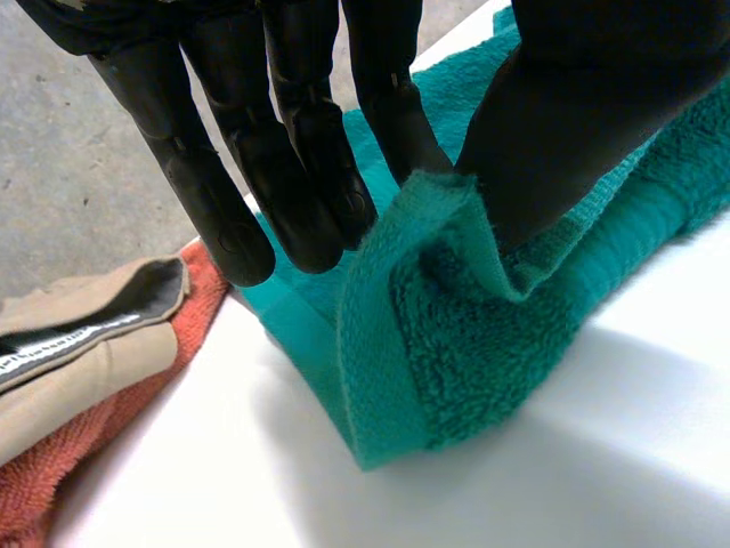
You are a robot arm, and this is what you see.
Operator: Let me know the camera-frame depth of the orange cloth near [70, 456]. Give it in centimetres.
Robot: 16.6 centimetres
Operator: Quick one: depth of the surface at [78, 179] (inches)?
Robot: 18.2 inches
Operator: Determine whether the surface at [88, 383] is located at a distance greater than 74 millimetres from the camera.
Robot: yes
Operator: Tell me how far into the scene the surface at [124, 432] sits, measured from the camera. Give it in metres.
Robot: 0.201 metres
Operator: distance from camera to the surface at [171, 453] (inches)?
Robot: 6.9 inches
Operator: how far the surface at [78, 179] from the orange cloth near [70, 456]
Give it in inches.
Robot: 15.4 inches
